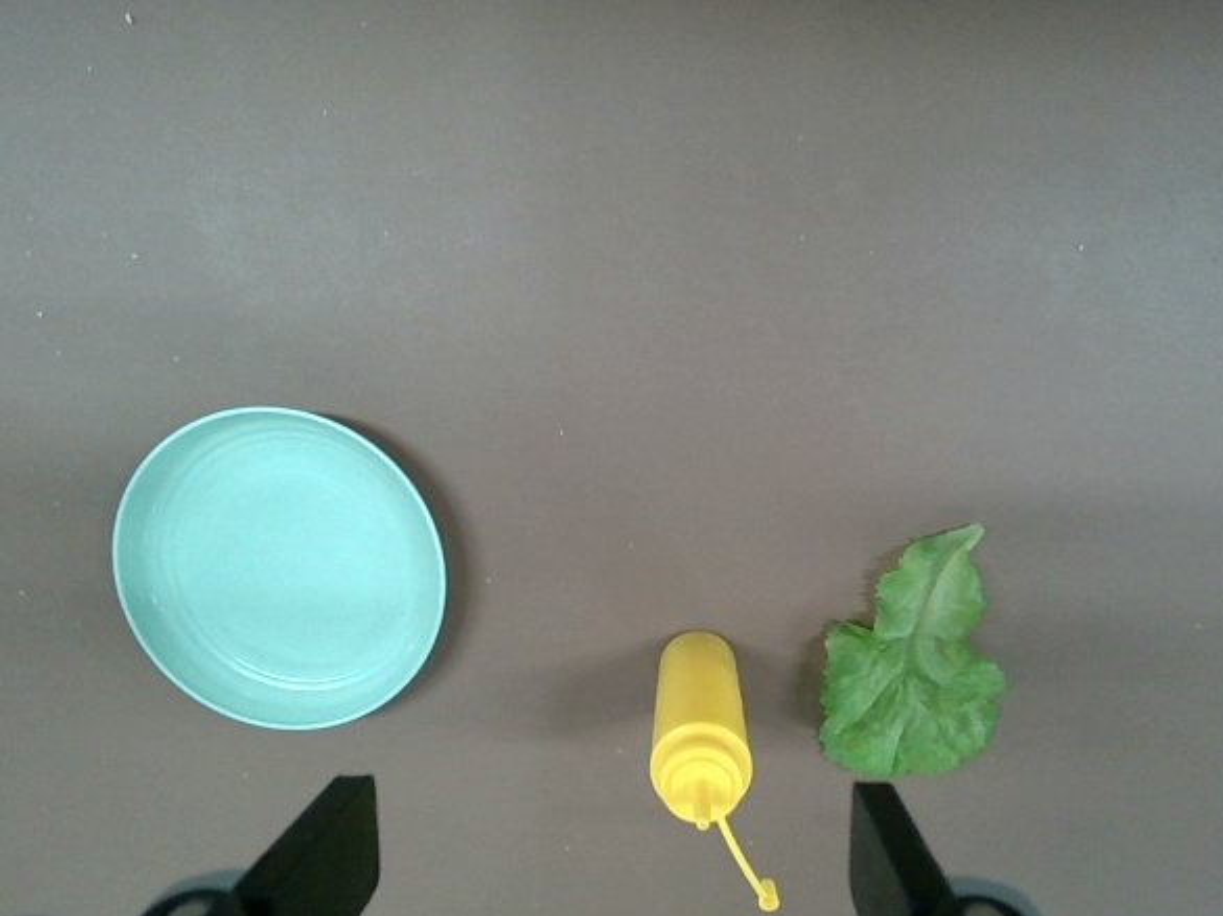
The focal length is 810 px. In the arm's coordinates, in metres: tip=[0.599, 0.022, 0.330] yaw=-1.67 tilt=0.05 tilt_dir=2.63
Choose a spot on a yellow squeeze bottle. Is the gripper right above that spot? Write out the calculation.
Yellow squeeze bottle: at (699, 751)
Going straight down, the gripper lands at: (662, 513)
Offset right in the picture ≈ 0.019 m
Offset up in the picture ≈ -0.083 m
Picture right, in the arm's axes = (cos(yaw), sin(yaw)) = (cos(-1.67), sin(-1.67)) = (-0.099, -0.995)
Picture up, in the arm's axes = (-sin(yaw), cos(yaw)) = (0.995, -0.099)
Move = offset right · picture right + offset up · picture up = 0.019 · (-0.099, -0.995) + (-0.083) · (0.995, -0.099) = (-0.084, -0.011) m
Target = tip + move = (0.599, 0.022) + (-0.084, -0.011) = (0.515, 0.011) m
Distance to move = √((-0.084)² + (-0.011)²) = 0.085 m
Lined up (within 0.02 m)? 0.085 ≥ 0.02, so no
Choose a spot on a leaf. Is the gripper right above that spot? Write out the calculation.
Leaf: at (908, 691)
Going straight down, the gripper lands at: (662, 513)
Offset right in the picture ≈ 0.151 m
Offset up in the picture ≈ -0.111 m
Picture right, in the arm's axes = (cos(yaw), sin(yaw)) = (cos(-1.67), sin(-1.67)) = (-0.099, -0.995)
Picture up, in the arm's axes = (-sin(yaw), cos(yaw)) = (0.995, -0.099)
Move = offset right · picture right + offset up · picture up = 0.151 · (-0.099, -0.995) + (-0.111) · (0.995, -0.099) = (-0.125, -0.139) m
Target = tip + move = (0.599, 0.022) + (-0.125, -0.139) = (0.474, -0.117) m
Distance to move = √((-0.125)² + (-0.139)²) = 0.187 m
Lined up (within 0.02 m)? 0.187 ≥ 0.02, so no
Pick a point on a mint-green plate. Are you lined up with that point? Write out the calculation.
Mint-green plate: at (281, 563)
Going straight down, the gripper lands at: (662, 513)
Offset right in the picture ≈ -0.235 m
Offset up in the picture ≈ -0.029 m
Picture right, in the arm's axes = (cos(yaw), sin(yaw)) = (cos(-1.67), sin(-1.67)) = (-0.099, -0.995)
Picture up, in the arm's axes = (-sin(yaw), cos(yaw)) = (0.995, -0.099)
Move = offset right · picture right + offset up · picture up = -0.235 · (-0.099, -0.995) + (-0.029) · (0.995, -0.099) = (-0.006, 0.237) m
Target = tip + move = (0.599, 0.022) + (-0.006, 0.237) = (0.593, 0.259) m
Distance to move = √((-0.006)² + 0.237²) = 0.237 m
Lined up (within 0.02 m)? 0.237 ≥ 0.02, so no
